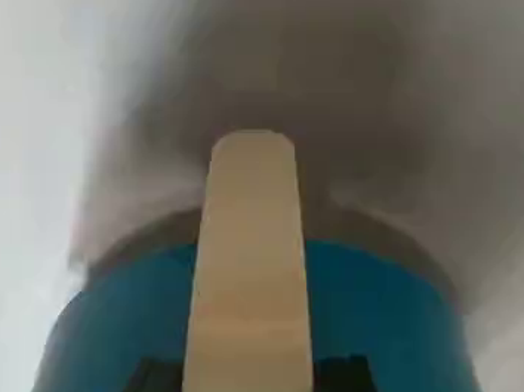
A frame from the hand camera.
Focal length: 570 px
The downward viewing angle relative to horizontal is 50 deg.
